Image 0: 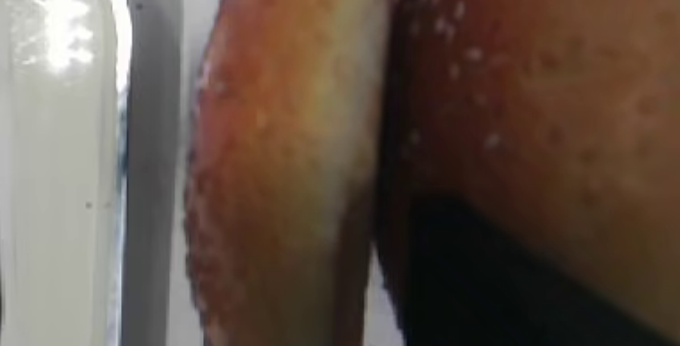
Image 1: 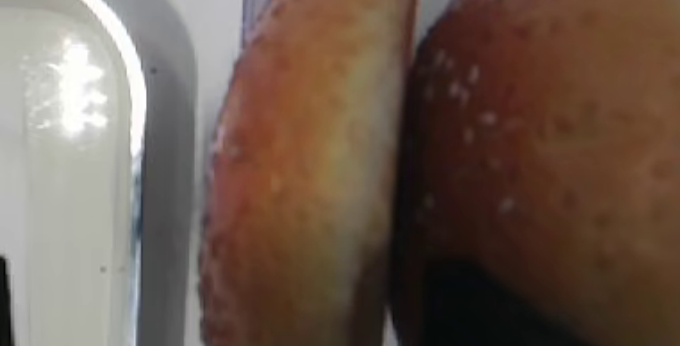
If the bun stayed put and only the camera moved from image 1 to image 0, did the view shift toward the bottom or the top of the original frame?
the bottom

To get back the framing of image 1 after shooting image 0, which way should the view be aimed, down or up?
up

